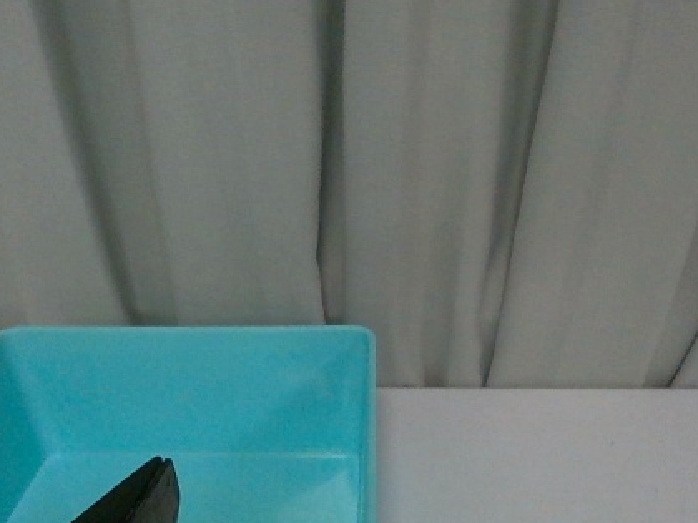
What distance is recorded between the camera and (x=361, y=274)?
0.479 metres

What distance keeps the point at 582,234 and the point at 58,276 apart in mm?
364

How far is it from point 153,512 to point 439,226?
0.384 meters

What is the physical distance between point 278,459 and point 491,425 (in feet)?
0.533

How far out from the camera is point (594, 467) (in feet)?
1.480

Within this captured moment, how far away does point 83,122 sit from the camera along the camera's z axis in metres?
0.436

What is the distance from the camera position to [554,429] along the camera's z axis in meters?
0.489

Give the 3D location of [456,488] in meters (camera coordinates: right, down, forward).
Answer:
(0.073, 0.154, 0.435)

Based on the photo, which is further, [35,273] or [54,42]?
[35,273]

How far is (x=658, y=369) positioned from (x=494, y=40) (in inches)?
11.88

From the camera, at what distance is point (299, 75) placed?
0.405 m

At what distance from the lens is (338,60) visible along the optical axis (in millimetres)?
414

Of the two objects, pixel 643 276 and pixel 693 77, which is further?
pixel 643 276

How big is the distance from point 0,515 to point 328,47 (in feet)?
1.163

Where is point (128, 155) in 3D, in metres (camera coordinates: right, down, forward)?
(-0.145, -0.069, 0.451)

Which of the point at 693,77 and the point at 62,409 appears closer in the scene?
the point at 693,77

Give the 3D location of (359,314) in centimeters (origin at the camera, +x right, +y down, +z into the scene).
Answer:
(0.8, 4.0, 50.0)

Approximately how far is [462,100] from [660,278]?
197 mm

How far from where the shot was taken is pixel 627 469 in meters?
0.449

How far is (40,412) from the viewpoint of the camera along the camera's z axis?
0.448m

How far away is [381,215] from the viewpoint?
1.478 feet
